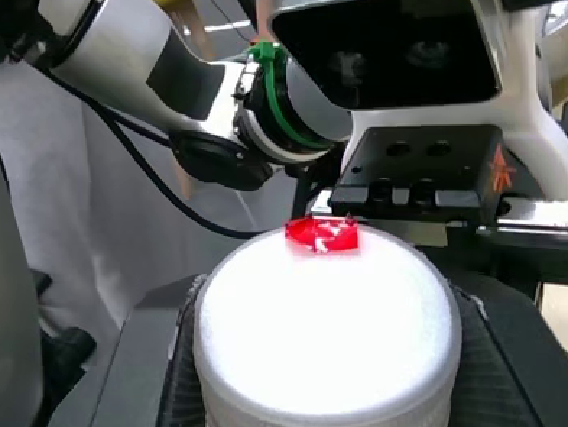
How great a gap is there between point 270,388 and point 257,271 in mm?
20

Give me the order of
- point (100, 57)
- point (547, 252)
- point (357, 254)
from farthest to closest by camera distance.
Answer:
point (100, 57)
point (547, 252)
point (357, 254)

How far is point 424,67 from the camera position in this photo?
0.385 feet

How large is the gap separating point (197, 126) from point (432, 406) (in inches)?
11.05

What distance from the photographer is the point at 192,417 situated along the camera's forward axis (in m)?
0.072

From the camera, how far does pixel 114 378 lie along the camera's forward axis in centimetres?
6.7

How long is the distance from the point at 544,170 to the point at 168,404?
11.5 centimetres

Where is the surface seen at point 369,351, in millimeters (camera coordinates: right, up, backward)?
(11, -18, -73)

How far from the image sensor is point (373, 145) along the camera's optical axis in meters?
0.143

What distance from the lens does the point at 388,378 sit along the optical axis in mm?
70

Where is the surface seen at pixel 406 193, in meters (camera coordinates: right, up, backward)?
(0.027, 0.004, -0.127)

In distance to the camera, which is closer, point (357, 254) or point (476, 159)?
point (357, 254)

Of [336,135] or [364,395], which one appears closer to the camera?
[364,395]

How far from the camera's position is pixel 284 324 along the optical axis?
0.076 metres

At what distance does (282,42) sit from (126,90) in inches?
8.51

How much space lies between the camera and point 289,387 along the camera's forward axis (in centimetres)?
6.9

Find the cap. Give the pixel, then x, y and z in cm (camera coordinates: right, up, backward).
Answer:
[324, 324], at (0.5, -1.5, -7.6)

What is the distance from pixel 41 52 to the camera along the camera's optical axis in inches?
11.50
